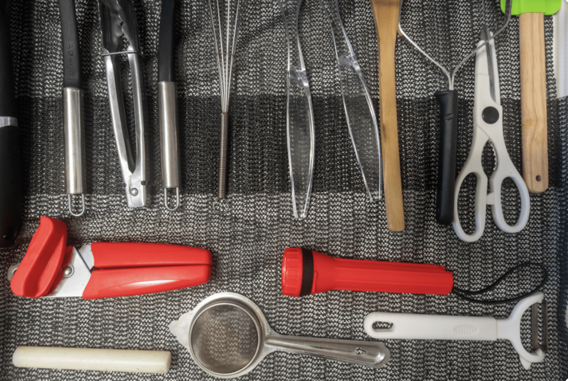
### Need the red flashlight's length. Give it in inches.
~6.3 inches

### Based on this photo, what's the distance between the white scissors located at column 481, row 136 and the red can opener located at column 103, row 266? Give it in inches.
~15.2 inches

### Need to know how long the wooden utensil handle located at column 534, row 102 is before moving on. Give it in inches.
~7.0 inches

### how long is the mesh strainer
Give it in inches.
~8.6 inches

